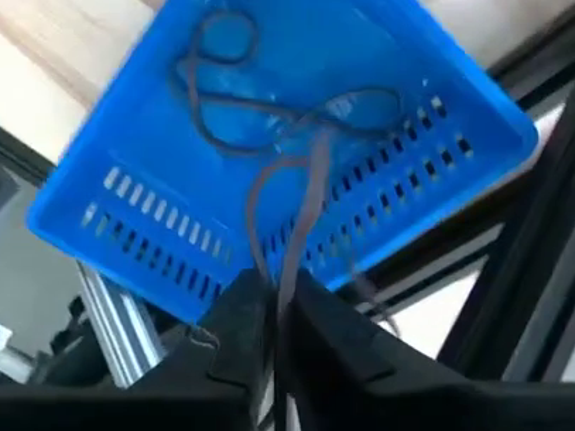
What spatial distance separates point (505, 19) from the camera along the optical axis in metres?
0.18

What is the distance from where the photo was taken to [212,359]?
63 mm

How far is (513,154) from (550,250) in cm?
4.2

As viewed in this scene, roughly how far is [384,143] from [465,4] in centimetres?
6.0

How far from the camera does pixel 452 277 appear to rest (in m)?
0.25

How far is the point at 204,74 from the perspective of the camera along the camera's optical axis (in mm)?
197

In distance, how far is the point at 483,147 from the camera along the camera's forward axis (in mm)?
175

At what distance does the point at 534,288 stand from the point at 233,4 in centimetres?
14.4

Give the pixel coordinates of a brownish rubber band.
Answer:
(314, 195)

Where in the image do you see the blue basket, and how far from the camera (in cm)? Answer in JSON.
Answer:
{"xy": [253, 132], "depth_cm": 21.3}

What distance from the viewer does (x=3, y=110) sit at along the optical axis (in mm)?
227

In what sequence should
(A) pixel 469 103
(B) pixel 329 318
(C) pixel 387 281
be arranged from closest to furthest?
(B) pixel 329 318 → (A) pixel 469 103 → (C) pixel 387 281

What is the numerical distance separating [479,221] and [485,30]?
0.09m

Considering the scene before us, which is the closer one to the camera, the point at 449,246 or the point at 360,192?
the point at 360,192

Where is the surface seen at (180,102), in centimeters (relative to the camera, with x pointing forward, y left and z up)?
(20.3, 4.9, 5.1)

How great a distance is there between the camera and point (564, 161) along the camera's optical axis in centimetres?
14.6

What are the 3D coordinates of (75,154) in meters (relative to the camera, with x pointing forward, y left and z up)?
(0.163, 0.079, 0.023)

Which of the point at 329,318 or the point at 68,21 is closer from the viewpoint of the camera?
the point at 329,318

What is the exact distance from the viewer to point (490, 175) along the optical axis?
0.550 ft
